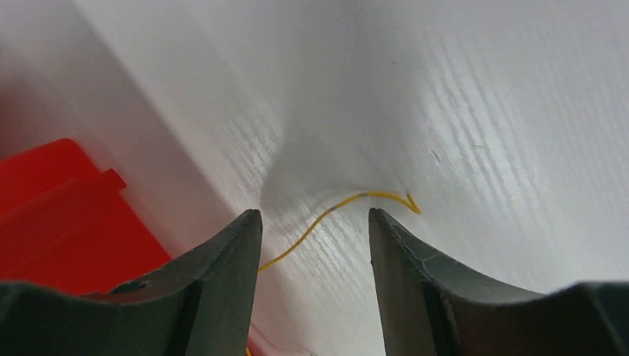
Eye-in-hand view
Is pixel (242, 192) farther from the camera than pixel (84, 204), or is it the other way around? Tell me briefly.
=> That would be pixel (242, 192).
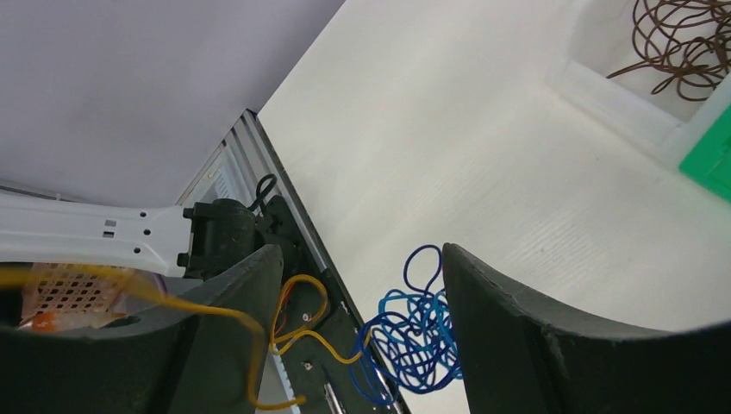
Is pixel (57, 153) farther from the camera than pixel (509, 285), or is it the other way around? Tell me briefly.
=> That would be pixel (57, 153).
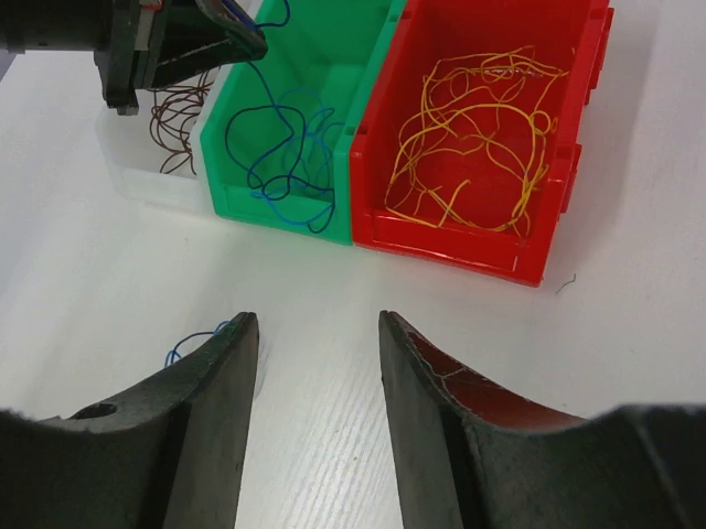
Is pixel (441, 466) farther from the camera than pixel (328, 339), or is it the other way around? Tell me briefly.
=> That would be pixel (328, 339).
